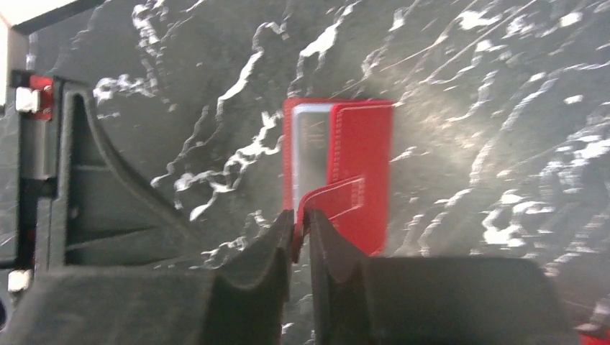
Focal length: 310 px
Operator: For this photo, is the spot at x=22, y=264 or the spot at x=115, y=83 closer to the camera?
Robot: Looks like the spot at x=22, y=264.
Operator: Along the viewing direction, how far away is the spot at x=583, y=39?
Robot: The depth is 19.1 centimetres.
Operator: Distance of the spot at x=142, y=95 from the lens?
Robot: 26.4 centimetres, roughly.
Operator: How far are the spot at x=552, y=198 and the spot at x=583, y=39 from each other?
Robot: That's roughly 10.2 centimetres.
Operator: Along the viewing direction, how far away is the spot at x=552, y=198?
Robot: 21.5 centimetres.
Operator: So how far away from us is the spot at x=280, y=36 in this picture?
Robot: Close to 22.9 centimetres.
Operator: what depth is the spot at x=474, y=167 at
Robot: Looks like 22.1 centimetres.
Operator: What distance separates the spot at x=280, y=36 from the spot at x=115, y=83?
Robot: roughly 15.2 centimetres
